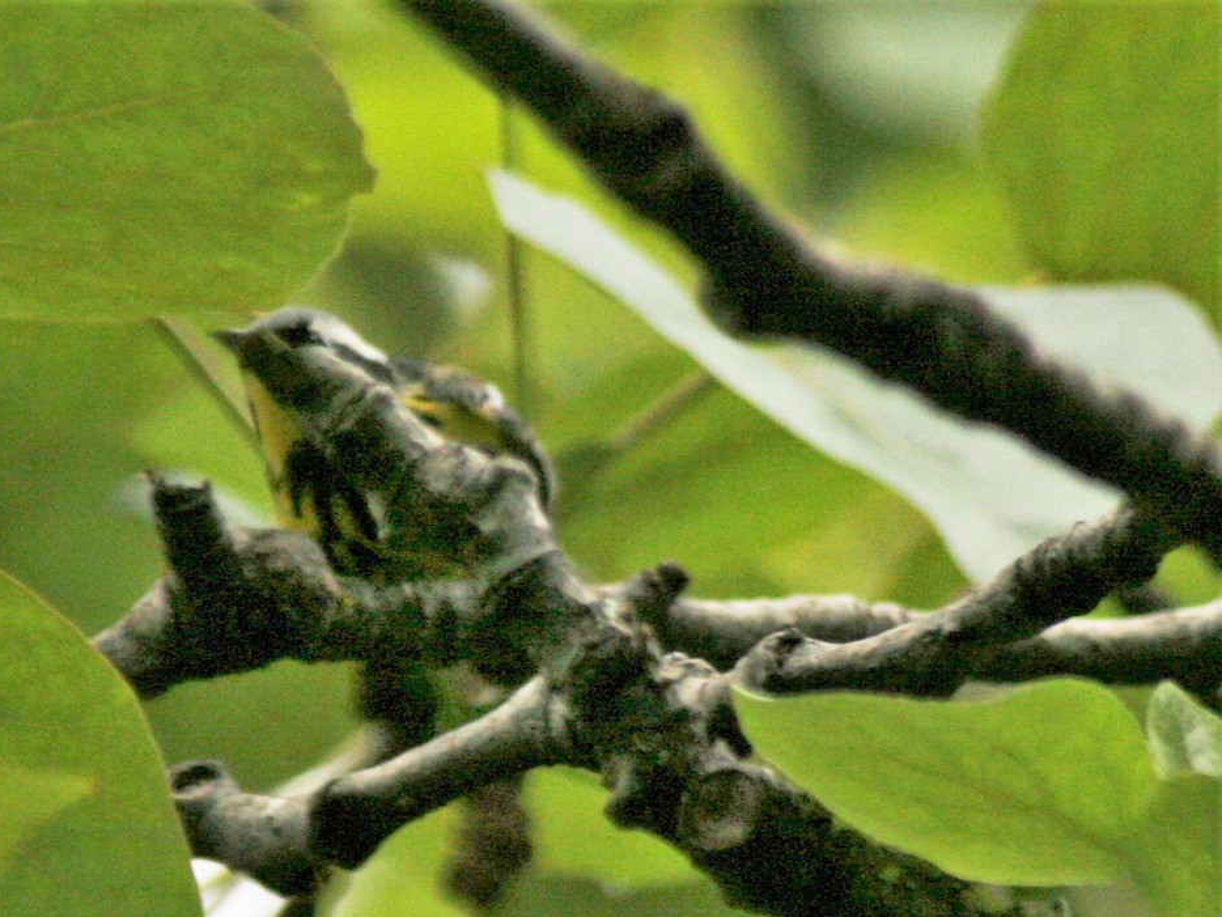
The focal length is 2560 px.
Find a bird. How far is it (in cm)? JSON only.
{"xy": [325, 480], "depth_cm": 45.0}
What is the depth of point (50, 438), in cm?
60.8
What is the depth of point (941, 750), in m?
0.368
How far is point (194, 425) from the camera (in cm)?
64.6
